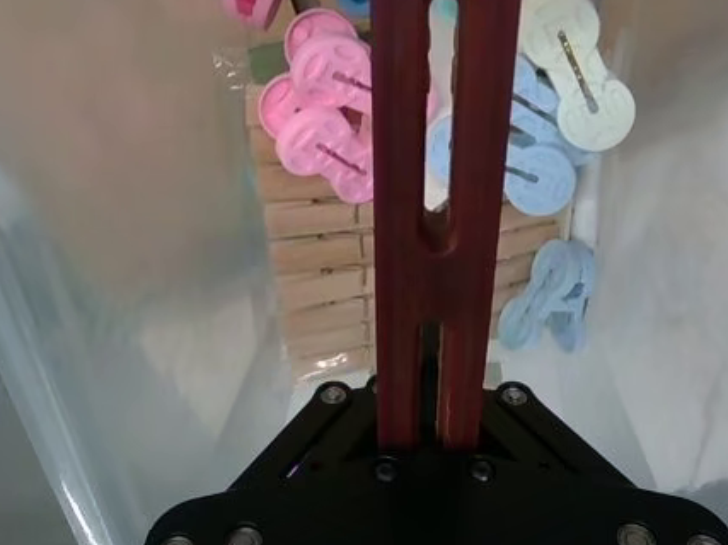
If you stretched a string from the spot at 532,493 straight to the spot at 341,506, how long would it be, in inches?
Around 1.3 inches
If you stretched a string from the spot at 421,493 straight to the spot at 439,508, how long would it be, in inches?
Around 0.2 inches
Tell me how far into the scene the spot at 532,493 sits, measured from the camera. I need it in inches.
Around 4.7 inches
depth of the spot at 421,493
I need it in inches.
Around 4.8 inches
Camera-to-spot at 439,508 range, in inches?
Around 4.6 inches
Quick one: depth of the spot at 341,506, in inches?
Around 4.7 inches
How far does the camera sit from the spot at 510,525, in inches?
Around 4.5 inches
